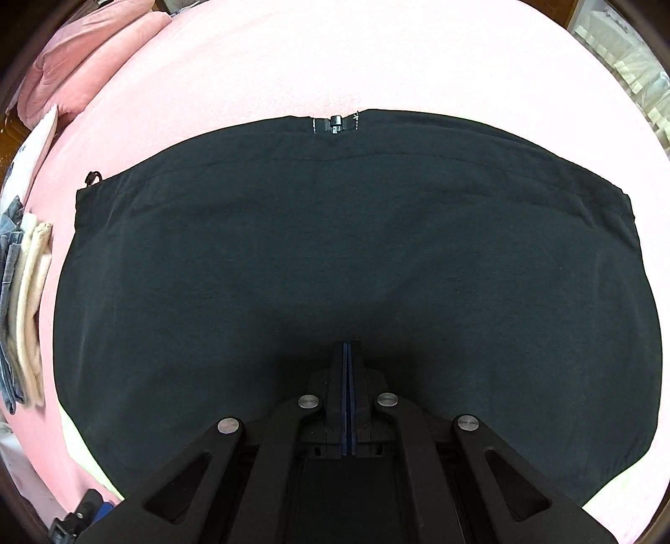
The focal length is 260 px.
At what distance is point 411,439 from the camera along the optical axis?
63 mm

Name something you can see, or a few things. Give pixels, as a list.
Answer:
- black garment (356, 260)
- pink bed sheet (377, 55)
- pink pillow (86, 65)

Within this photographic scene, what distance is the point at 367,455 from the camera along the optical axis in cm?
7.0
